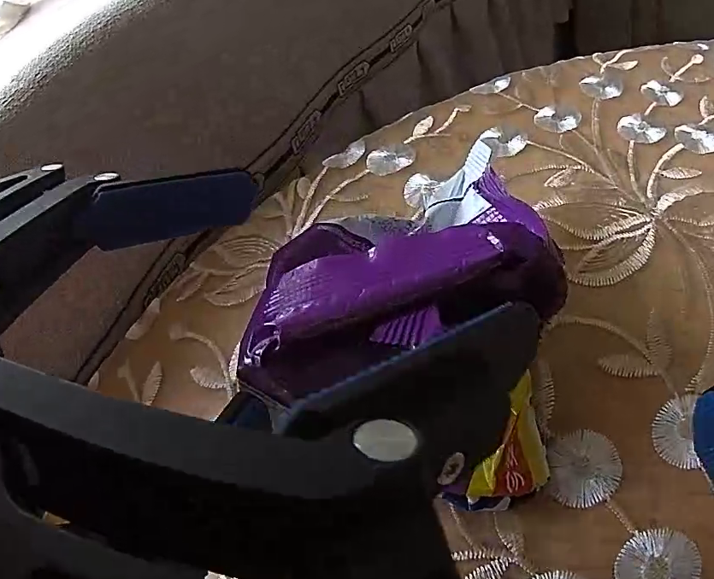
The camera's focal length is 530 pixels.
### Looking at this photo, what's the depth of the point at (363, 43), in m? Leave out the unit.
0.376

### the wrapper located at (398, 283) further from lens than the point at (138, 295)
No

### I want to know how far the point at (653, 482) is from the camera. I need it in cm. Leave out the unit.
12.5

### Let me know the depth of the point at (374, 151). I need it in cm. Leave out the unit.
26.4

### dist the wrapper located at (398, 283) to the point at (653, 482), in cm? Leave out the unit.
9.2

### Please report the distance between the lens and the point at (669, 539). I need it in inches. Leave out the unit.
4.4

